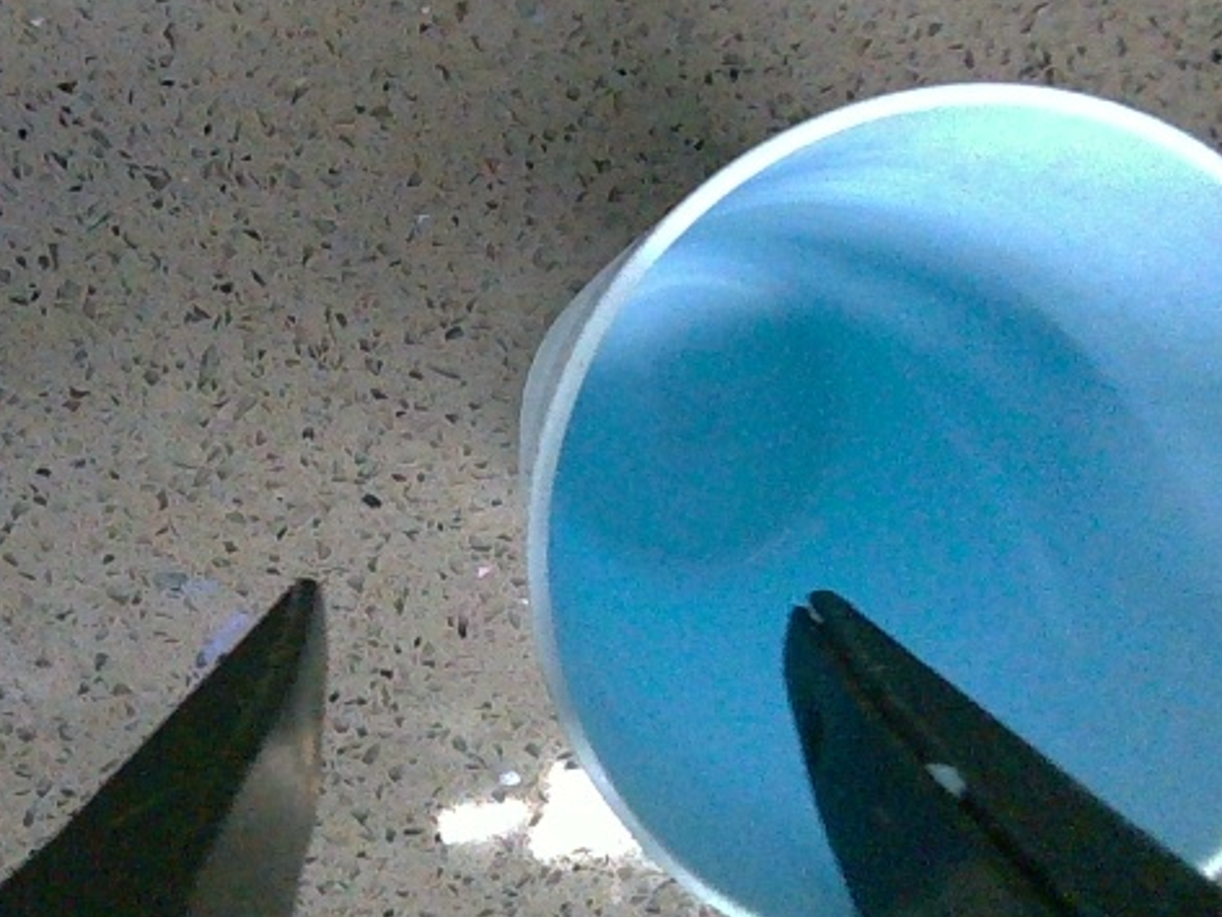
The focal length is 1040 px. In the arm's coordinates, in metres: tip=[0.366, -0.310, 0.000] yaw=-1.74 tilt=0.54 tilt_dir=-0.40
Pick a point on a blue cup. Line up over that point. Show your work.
Blue cup: pixel (946, 363)
Going straight down, the gripper lands at: (550, 623)
Gap right in the picture ≈ 0.066 m
Gap up in the picture ≈ 0.029 m
Picture right, in the arm's axes = (cos(yaw), sin(yaw)) = (cos(-1.74), sin(-1.74)) = (-0.168, -0.986)
Picture up, in the arm's axes = (-sin(yaw), cos(yaw)) = (0.986, -0.168)
Move = gap right * picture right + gap up * picture up = 0.066 * (-0.168, -0.986) + 0.029 * (0.986, -0.168) = (0.018, -0.070) m
New position = tip + move = (0.366, -0.310) + (0.018, -0.070) = (0.384, -0.380) m
Distance to move = sqrt(0.018^2 + (-0.070)^2) = 0.072 m
Lined up already (within 0.02 m)? 0.072 >= 0.02, so no
